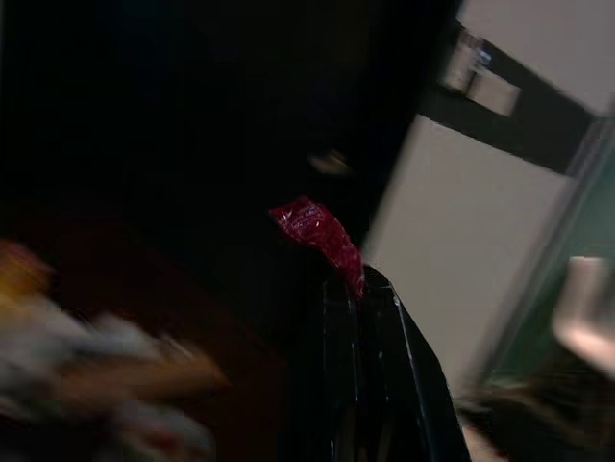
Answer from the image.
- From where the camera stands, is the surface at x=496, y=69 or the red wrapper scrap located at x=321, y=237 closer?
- The red wrapper scrap located at x=321, y=237
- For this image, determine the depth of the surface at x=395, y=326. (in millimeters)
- Approx. 79 mm
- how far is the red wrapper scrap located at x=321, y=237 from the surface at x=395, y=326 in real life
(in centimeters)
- Approx. 3.0 cm
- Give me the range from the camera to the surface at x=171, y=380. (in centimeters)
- Approx. 35.0 cm
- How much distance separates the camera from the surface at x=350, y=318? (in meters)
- Approx. 0.081 m
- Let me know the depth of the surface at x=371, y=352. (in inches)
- Approx. 2.9 in
